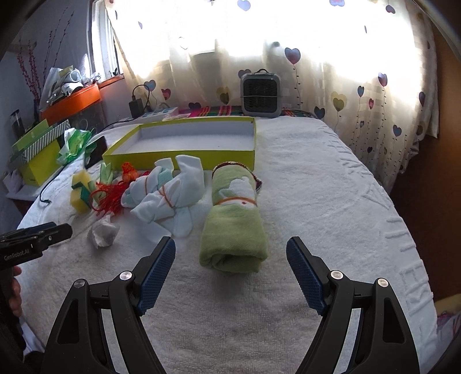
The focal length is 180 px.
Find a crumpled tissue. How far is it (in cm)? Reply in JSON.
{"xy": [102, 233], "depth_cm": 15.7}
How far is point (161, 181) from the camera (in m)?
0.197
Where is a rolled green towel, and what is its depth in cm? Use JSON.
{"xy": [233, 224], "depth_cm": 13.5}
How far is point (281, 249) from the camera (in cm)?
15.7
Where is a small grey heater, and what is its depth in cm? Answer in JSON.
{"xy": [261, 95], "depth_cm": 42.7}
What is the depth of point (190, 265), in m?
0.149
